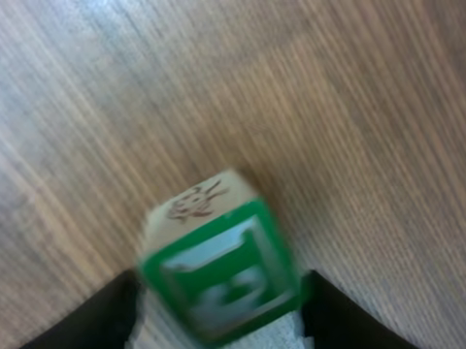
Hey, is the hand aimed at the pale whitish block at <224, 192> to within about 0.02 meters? No.
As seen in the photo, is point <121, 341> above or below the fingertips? Below.
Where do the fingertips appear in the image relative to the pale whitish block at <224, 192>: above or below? Below.
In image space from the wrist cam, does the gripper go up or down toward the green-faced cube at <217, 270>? Up.
